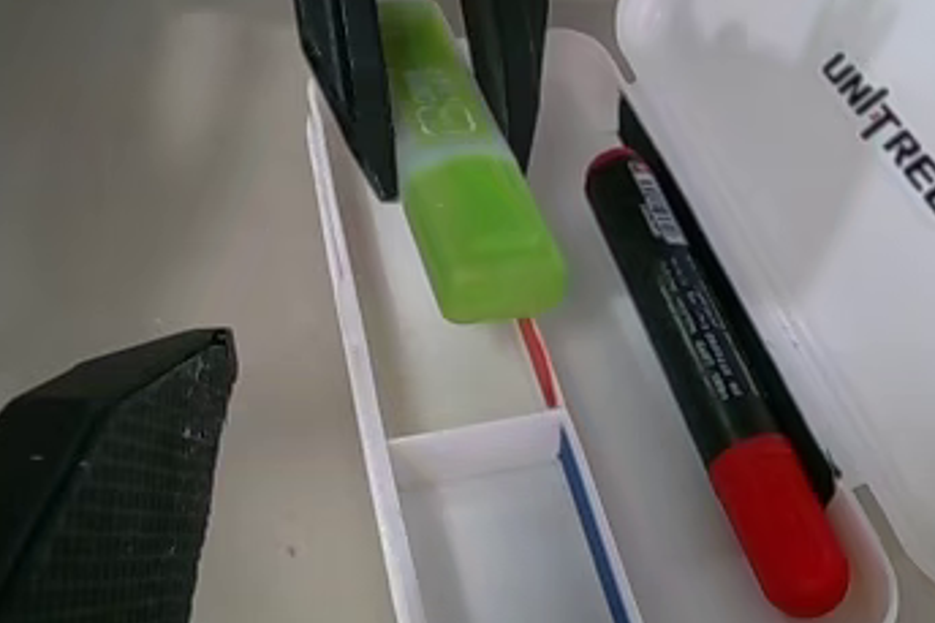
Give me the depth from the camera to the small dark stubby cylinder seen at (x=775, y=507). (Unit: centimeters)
The small dark stubby cylinder seen at (x=775, y=507) has a depth from the camera of 19.5 cm.

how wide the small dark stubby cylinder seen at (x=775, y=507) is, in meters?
The true width of the small dark stubby cylinder seen at (x=775, y=507) is 0.016 m.

